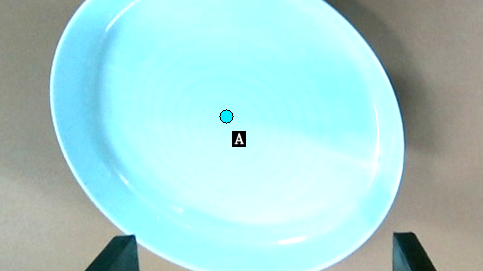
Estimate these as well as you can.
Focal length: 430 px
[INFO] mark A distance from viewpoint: 9.1 inches.
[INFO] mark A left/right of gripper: Left.
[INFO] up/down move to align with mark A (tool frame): 1.4 inches up.
